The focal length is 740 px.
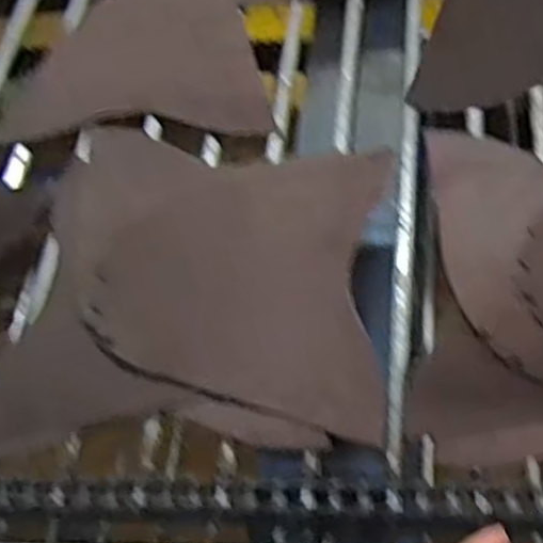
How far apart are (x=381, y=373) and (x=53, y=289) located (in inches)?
10.37

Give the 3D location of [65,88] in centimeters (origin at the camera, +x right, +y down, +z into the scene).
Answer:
(-18.9, -16.9, 77.8)

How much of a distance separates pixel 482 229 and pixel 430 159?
94mm

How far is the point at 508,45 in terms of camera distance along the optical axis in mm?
458

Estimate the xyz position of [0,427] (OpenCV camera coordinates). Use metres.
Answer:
(-0.187, 0.112, 0.551)

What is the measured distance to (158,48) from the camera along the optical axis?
2.549ft

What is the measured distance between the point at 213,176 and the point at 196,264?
91 mm

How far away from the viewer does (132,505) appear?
502 millimetres

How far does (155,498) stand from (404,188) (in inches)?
12.27

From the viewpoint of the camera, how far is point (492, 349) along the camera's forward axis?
0.51m

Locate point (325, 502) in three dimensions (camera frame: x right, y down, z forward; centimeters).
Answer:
(3.6, 15.3, 47.7)

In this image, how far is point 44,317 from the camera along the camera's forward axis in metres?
0.59

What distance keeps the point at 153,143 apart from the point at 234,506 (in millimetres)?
340

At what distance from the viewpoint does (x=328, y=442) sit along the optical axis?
0.50m

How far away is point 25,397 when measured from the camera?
55.8 centimetres

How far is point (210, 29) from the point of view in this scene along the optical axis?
771 millimetres

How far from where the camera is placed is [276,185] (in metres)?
0.64
